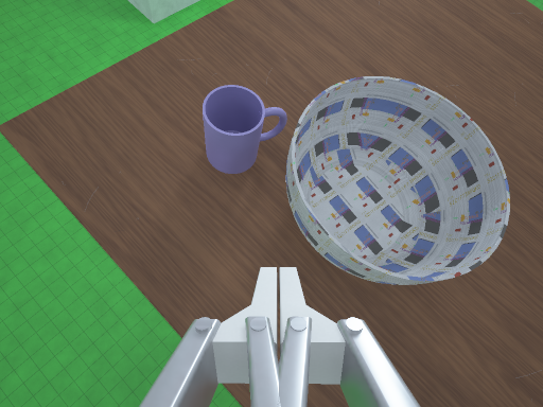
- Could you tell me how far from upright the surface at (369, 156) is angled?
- ~43°.
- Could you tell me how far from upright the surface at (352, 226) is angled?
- ~90°.
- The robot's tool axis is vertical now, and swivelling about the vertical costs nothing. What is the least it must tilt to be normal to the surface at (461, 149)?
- ~85°.
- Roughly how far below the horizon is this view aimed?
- ~66°.
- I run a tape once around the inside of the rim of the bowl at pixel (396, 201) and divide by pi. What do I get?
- ~0.23 metres.
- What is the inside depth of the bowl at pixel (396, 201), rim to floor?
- ~0.12 metres.
